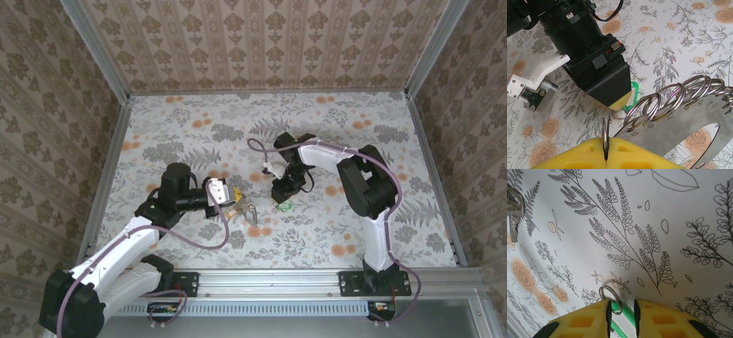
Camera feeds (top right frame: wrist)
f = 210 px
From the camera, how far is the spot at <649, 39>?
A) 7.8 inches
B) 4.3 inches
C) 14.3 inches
C
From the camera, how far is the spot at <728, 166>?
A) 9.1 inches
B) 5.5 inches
A
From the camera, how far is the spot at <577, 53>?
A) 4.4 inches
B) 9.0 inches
B
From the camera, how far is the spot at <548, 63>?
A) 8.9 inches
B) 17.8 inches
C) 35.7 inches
A
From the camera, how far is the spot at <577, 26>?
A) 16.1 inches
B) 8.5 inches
B
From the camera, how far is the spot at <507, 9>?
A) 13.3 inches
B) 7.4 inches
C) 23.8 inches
B
